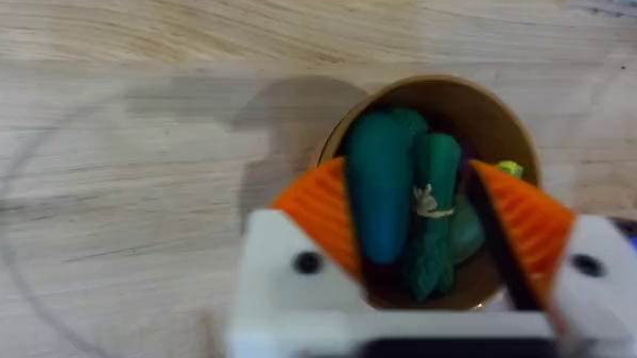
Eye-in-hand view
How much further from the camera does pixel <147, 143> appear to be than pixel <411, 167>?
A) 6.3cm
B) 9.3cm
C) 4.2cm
C
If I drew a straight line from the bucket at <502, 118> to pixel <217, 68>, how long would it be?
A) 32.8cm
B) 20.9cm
B
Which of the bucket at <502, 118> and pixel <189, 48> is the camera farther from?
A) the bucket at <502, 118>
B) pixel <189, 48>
B
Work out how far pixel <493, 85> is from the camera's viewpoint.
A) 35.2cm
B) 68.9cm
A
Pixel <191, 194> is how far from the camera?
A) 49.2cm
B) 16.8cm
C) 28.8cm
C
